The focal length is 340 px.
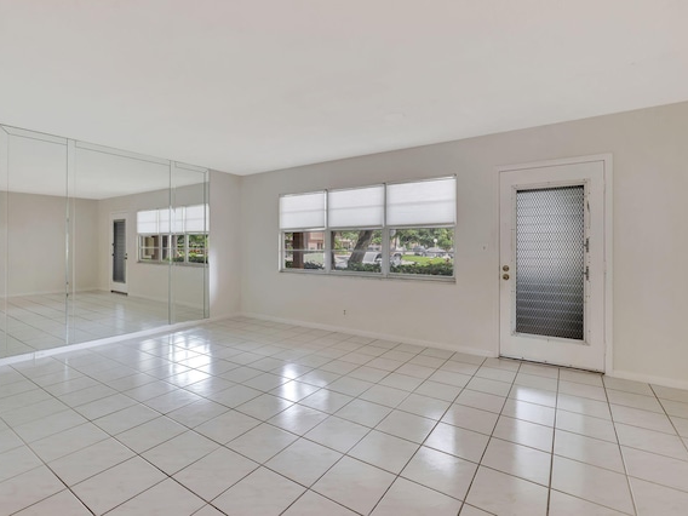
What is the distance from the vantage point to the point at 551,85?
2.89m

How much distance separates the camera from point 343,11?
6.51ft

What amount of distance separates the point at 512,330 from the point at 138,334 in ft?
17.0

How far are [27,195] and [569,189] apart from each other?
20.5 feet

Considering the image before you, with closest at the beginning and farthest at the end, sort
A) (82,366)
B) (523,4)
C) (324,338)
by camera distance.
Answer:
(523,4) < (82,366) < (324,338)

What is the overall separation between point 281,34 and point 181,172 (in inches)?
162

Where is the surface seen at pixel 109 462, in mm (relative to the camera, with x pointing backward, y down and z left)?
(-2110, 1265, 1455)

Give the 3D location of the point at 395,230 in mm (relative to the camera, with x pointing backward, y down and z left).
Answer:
(-4843, -388, -729)

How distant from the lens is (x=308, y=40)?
2.27 meters

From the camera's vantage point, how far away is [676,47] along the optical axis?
2.34m

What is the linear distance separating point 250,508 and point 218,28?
2767 millimetres

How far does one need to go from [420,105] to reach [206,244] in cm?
432

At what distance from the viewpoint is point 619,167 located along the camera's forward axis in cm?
345

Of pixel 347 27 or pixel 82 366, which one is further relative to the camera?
pixel 82 366

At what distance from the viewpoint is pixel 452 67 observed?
2606mm

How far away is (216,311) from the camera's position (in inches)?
241

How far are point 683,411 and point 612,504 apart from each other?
1.70 metres

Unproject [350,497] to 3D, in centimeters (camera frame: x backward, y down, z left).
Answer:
(-183, 128, -4)

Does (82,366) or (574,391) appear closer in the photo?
(574,391)

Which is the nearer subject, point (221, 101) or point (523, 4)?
point (523, 4)

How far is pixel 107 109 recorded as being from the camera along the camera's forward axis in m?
3.37

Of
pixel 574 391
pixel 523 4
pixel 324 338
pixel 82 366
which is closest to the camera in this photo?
pixel 523 4

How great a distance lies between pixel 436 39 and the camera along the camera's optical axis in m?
2.25
